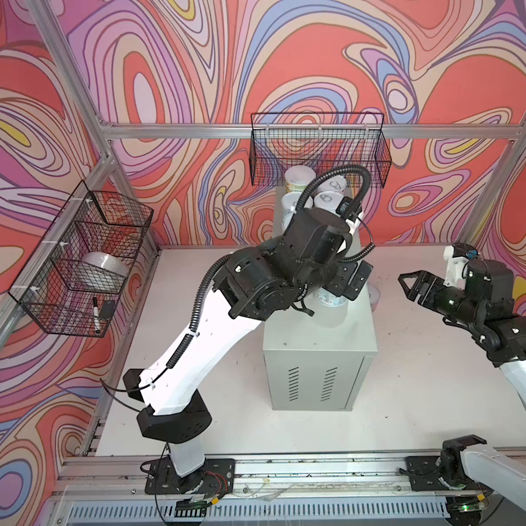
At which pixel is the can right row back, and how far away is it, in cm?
(374, 293), 102.5 cm
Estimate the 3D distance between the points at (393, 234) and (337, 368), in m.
0.769
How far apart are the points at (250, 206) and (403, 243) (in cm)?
61.9
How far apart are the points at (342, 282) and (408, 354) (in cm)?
56.0
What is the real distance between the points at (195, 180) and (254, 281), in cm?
81.4
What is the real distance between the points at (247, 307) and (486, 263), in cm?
42.7
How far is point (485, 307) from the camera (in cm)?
52.5
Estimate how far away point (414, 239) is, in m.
1.282
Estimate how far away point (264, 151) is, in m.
0.998
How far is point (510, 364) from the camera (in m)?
0.479
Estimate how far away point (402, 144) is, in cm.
99.1
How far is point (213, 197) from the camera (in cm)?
111.2
